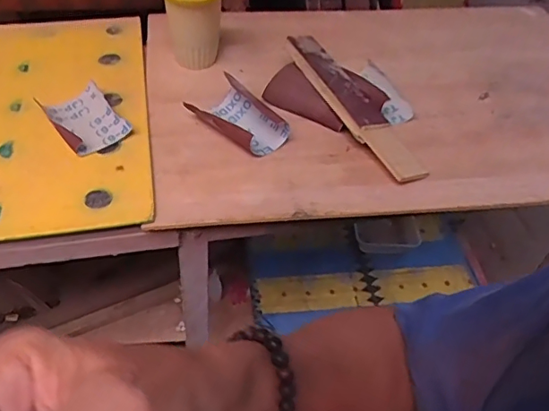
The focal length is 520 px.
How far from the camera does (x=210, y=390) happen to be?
0.211 metres

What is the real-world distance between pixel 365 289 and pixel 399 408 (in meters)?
0.558

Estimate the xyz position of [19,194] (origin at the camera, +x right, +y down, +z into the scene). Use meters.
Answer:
(-0.249, -0.011, 0.498)

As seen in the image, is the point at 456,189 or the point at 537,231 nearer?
the point at 456,189

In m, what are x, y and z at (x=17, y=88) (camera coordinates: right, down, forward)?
(-0.309, -0.141, 0.618)

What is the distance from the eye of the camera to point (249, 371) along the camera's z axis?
24.2 cm

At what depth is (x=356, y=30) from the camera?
0.754 m

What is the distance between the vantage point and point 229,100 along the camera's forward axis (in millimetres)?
611

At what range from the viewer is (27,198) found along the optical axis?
0.496 meters

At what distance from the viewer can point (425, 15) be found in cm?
84.4

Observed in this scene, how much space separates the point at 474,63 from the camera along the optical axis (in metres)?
0.726

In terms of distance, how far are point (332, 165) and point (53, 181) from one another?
28.9 cm

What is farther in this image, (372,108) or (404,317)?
(372,108)

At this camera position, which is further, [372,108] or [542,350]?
[372,108]

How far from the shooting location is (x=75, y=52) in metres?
0.674

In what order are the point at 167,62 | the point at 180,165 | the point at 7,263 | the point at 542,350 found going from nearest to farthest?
the point at 542,350, the point at 7,263, the point at 180,165, the point at 167,62

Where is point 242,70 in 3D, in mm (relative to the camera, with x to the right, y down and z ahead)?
(-41, -172, 667)

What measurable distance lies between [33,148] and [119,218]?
0.478 feet

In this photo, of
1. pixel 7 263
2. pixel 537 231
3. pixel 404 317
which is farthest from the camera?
pixel 537 231

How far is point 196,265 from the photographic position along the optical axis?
0.564 m

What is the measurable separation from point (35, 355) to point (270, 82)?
481 millimetres

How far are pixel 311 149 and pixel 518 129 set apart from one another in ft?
0.862

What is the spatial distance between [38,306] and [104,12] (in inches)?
24.64
